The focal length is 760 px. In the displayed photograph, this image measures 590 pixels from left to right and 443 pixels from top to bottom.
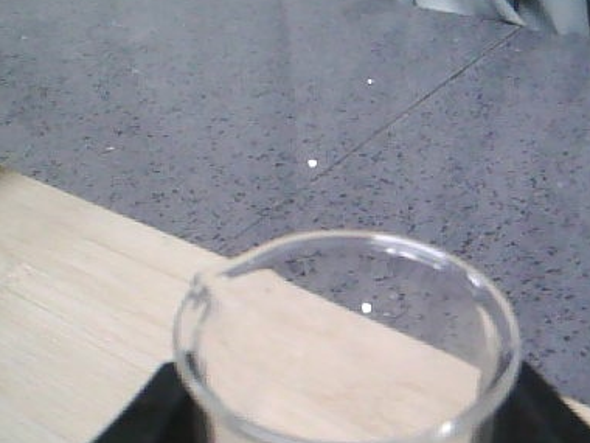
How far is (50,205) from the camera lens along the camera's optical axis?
27.6cm

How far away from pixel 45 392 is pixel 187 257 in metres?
0.063

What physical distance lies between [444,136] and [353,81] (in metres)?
0.081

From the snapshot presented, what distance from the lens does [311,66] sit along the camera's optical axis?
0.438 meters

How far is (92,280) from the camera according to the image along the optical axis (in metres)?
0.238

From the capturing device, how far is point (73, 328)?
22.0 centimetres

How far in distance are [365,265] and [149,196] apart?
0.205m

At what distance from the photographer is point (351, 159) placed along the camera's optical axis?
0.339 meters

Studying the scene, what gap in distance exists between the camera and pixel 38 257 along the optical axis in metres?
0.250

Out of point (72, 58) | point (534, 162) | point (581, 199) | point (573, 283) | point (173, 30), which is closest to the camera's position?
point (573, 283)

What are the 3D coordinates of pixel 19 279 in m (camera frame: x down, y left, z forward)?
(0.017, 0.084, 0.241)

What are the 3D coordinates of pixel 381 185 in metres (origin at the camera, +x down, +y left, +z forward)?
(-0.015, -0.036, 0.318)

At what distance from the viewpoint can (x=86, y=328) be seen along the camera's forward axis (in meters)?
0.219

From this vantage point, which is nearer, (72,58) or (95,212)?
(95,212)

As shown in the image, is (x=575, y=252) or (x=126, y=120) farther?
(x=126, y=120)

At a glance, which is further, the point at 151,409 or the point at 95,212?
the point at 95,212

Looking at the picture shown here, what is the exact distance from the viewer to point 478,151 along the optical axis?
34.3 centimetres

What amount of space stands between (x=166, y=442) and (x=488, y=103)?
327mm

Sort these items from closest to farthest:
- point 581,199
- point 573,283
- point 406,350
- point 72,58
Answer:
point 406,350
point 573,283
point 581,199
point 72,58

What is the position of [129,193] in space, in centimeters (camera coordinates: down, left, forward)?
(-1.2, 6.8, 31.9)

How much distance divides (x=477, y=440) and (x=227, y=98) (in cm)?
31.7

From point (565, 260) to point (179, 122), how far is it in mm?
198

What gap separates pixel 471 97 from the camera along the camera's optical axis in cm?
39.5
